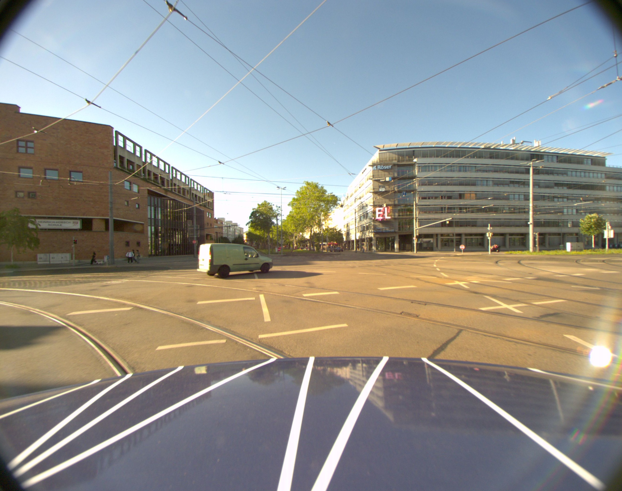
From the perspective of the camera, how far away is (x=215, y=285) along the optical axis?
984 centimetres

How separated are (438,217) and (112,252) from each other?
196ft

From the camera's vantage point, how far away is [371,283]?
9693mm

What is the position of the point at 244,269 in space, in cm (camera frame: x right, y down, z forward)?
(-373, 119, 1203)

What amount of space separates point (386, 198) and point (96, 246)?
181 feet

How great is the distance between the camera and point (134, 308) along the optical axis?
245 inches

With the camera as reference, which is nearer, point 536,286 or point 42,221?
point 536,286

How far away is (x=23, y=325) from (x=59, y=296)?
417 centimetres

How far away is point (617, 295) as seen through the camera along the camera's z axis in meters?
6.77

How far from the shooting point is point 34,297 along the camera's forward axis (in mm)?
7934

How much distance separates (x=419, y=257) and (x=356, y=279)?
21862mm

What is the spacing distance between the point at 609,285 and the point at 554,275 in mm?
2758

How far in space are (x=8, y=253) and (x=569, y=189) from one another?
364ft

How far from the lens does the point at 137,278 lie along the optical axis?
40.9 feet

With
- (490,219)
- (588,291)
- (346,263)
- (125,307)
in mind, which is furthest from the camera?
(490,219)

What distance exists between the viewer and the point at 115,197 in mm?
32978

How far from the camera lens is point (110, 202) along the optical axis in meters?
32.4

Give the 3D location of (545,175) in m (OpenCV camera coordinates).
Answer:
(58.57, -18.14, 54.86)

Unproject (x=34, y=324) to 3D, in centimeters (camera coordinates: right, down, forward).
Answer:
(-641, 175, 505)

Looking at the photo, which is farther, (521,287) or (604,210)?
(604,210)

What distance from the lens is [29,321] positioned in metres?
5.21

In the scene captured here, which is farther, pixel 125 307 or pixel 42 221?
pixel 42 221

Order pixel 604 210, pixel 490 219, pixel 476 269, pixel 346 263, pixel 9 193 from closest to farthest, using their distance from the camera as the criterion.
pixel 476 269, pixel 346 263, pixel 9 193, pixel 490 219, pixel 604 210
